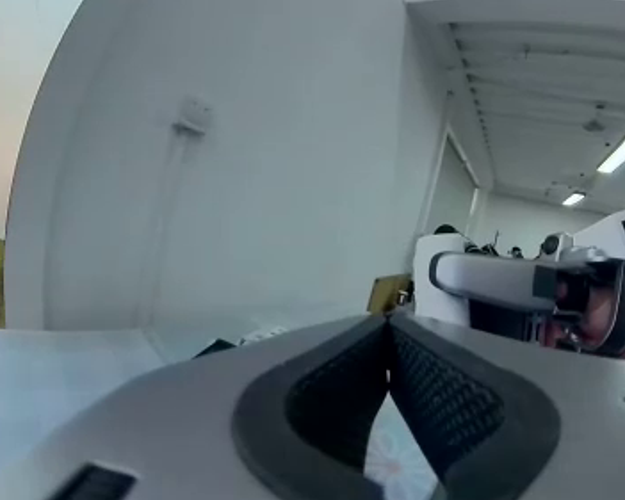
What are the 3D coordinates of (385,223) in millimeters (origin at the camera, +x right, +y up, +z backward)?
(454, 160, -1648)

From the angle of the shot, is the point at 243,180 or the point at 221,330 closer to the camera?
the point at 221,330

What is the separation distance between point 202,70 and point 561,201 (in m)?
5.378

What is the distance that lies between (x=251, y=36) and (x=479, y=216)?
4.906m

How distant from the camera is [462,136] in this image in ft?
8.139

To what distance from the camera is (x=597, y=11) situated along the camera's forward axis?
46.5 centimetres

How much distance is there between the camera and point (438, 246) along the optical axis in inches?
6.66

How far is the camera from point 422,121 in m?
1.648

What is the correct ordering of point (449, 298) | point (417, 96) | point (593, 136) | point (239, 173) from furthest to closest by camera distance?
point (593, 136) → point (417, 96) → point (239, 173) → point (449, 298)

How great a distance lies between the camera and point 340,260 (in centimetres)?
138.7

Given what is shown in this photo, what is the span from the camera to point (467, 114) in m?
2.200

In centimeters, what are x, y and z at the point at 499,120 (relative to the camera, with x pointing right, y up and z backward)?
(200.6, 136.4, -221.4)

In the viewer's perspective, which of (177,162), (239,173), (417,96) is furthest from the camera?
(417,96)

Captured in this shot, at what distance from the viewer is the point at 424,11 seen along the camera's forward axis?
3.455ft

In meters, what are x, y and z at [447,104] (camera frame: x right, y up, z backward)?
(1.139, 1.242, -1.877)

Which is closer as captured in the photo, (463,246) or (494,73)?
(463,246)

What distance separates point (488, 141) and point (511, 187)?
5.587 feet

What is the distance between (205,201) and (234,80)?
35.6 centimetres

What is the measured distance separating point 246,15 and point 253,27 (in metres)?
0.043

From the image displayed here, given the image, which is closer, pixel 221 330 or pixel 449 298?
pixel 449 298

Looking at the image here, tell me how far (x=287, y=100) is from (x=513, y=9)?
1.285 metres

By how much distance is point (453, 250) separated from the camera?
165 mm

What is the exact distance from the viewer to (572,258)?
14.0cm
